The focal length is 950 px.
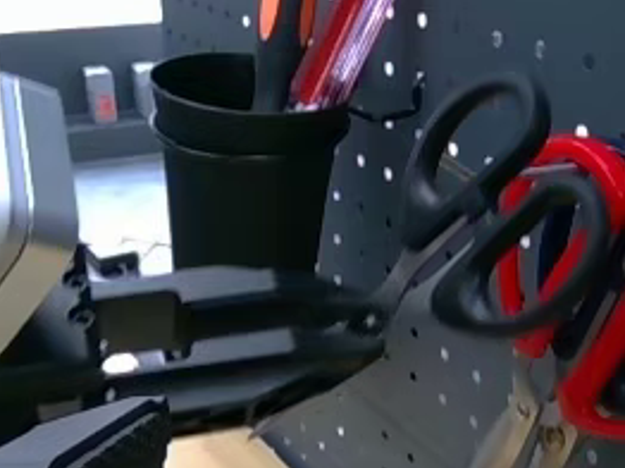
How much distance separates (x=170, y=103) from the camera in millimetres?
364

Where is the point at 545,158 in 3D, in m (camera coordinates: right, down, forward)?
(0.067, -0.022, 0.272)

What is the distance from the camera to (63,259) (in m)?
0.164

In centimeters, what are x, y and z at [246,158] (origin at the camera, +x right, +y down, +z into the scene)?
(-2.4, -2.8, 36.4)

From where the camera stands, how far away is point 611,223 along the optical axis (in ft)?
0.835

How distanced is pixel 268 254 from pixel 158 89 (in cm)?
7.7

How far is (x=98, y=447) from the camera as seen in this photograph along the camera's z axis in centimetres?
8.5

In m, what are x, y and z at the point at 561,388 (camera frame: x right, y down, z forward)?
(0.077, 0.048, 0.285)

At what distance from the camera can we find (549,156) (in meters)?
0.270

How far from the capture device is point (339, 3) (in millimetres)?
372

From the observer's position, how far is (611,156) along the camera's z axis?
25.7cm

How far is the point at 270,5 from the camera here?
39.8 centimetres

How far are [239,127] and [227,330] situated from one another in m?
0.134

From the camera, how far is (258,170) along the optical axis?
36.7cm

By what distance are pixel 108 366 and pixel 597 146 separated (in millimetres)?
143
